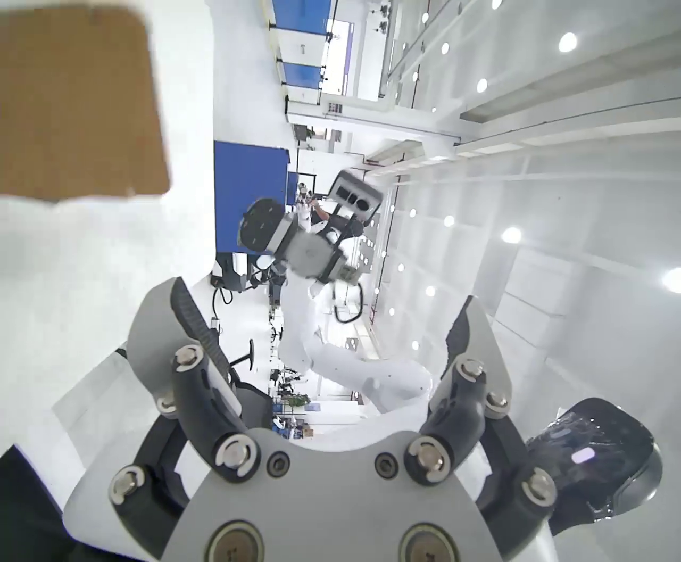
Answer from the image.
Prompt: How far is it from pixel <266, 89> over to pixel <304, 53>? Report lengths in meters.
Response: 1.06 metres.

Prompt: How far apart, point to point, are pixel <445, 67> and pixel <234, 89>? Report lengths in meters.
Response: 5.30 metres.

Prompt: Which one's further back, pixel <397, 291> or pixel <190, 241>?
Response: Pixel <397, 291>.

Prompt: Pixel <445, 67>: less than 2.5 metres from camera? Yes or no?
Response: No.

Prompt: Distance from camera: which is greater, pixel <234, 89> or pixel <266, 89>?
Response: Pixel <266, 89>.

